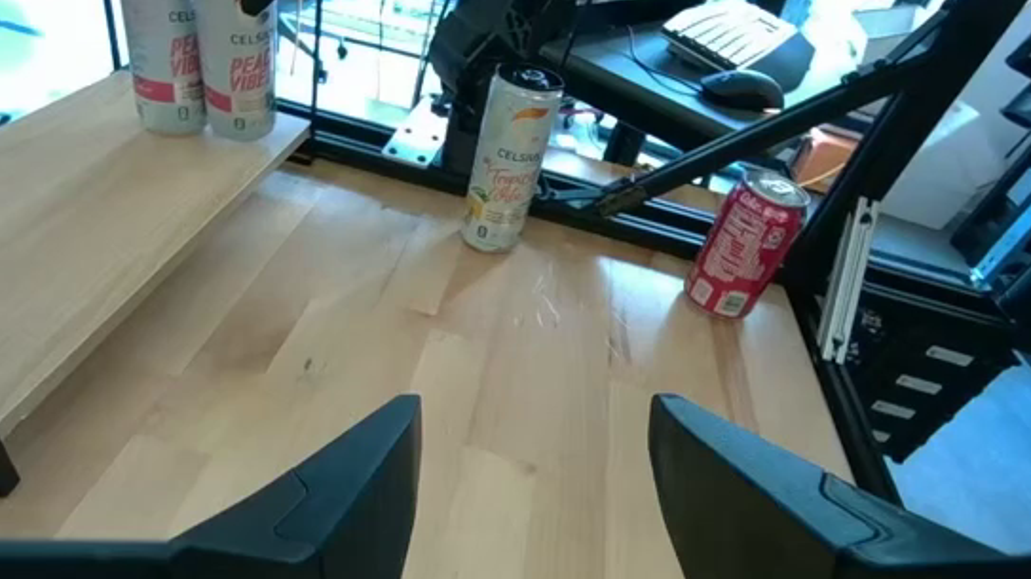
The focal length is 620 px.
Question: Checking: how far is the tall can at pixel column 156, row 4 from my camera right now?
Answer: The camera is 453 mm from the tall can at pixel column 156, row 4.

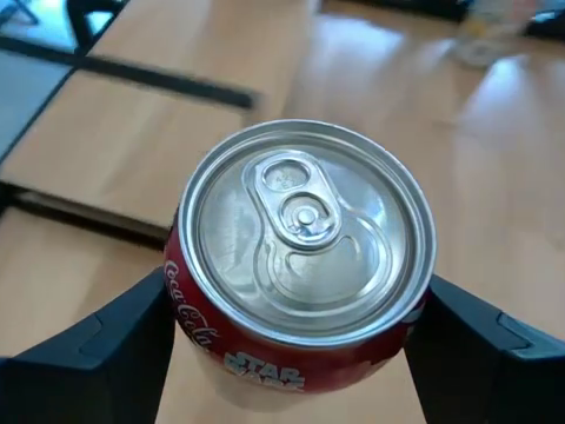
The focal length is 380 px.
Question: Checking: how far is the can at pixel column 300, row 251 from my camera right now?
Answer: The camera is 76 mm from the can at pixel column 300, row 251.

